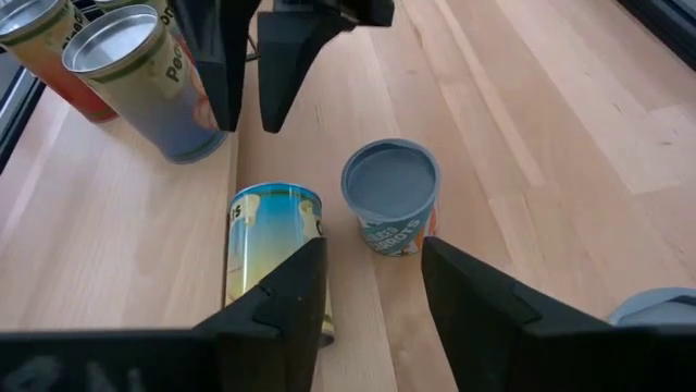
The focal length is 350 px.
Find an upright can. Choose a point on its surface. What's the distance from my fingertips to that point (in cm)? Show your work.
Where the fingertips would meet: pixel (382, 255), depth ≈ 10.9 cm
Upright can: pixel (388, 196), depth ≈ 23.0 cm
Ahead = object depth - fingertip depth = 23.0 - 10.9 = 12.1 cm
Right of the fingertips ≈ 1.6 cm
Down from the fingertips ≈ -1.8 cm
Total distance = √(ahead² + right² + down²) = √(12.1² + 1.6² + (-1.8)²) = 12.3 cm
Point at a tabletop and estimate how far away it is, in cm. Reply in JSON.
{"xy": [566, 98], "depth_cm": 30.2}
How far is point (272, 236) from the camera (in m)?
0.217
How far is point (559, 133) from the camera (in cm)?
28.6
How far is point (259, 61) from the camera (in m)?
0.211
